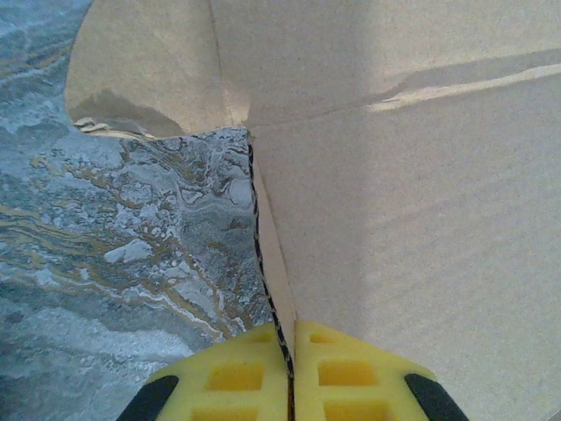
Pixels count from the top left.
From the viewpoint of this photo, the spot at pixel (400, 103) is 17.2 centimeters away.
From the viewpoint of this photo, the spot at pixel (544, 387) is 22.4 centimeters away.
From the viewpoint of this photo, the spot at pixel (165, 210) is 13.7 centimeters away.
